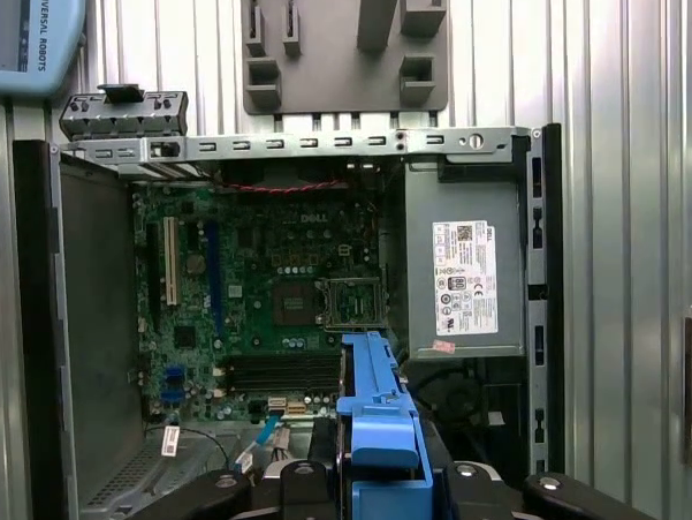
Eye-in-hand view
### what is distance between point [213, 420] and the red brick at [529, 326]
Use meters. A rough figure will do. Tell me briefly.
I don't see any red brick in this image.

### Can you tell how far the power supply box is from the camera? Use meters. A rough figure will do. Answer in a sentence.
Seen from the camera, the power supply box lies at a depth of 0.31 m.

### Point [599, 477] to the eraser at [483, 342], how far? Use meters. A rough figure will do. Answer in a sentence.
This image doesn't seem to have an eraser in it.

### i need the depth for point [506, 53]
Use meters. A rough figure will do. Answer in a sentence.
As far as I can tell, point [506, 53] is 0.46 m from the camera.

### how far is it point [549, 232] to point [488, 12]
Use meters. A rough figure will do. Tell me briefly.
Point [549, 232] and point [488, 12] sit about 0.29 m from each other.

